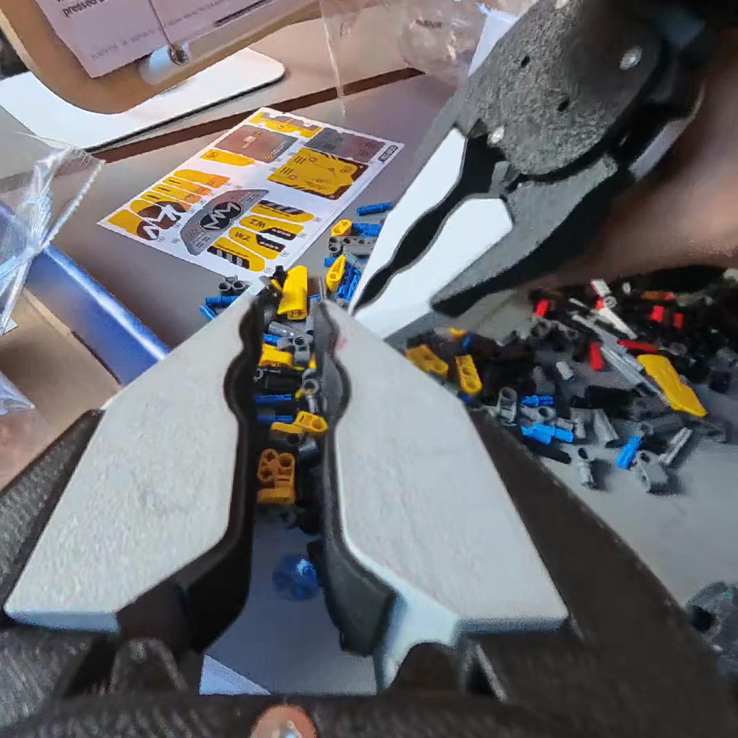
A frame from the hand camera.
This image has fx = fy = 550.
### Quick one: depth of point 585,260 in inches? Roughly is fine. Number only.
8

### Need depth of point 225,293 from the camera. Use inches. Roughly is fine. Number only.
11

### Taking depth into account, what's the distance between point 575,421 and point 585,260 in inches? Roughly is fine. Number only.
3

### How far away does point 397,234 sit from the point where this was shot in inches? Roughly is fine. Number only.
9

